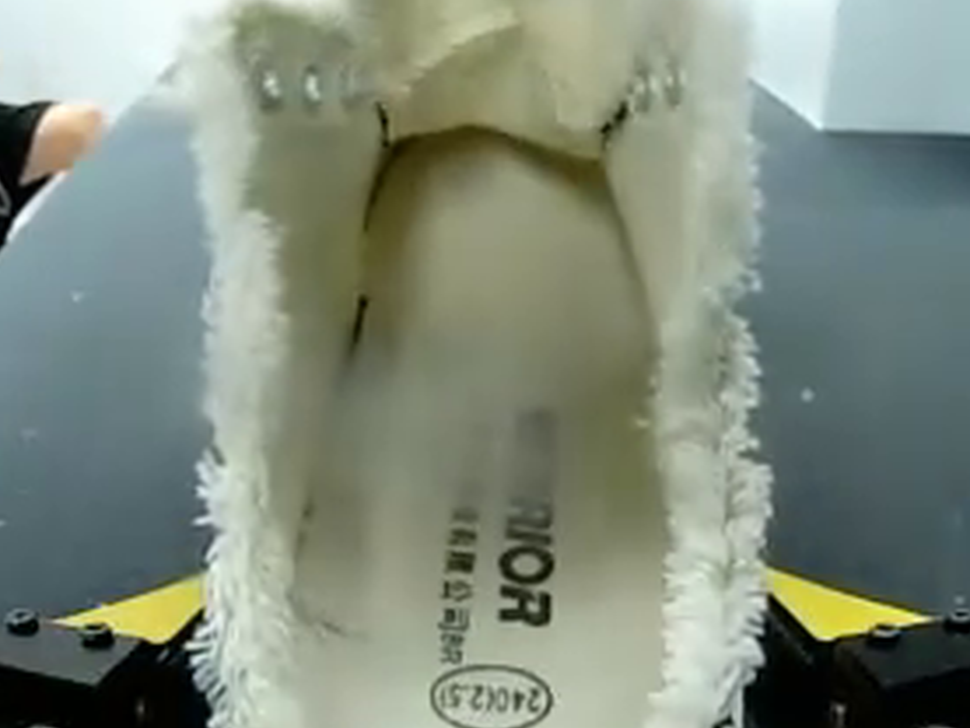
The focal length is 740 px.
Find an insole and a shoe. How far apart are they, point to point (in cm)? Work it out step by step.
Insole: at (481, 565), depth ~ 11.5 cm
Shoe: at (481, 477), depth ~ 12.7 cm
Difference across the image ~ 1.2 cm
Depth difference = 12.7 - 11.5 = 1.2 cm
Straight-line distance = sqrt(difference across the image**2 + depth difference**2) = sqrt(1.2**2 + 1.2**2) = 1.7 cm
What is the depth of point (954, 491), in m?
0.152
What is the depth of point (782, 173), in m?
0.293
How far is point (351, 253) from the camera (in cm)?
14.7
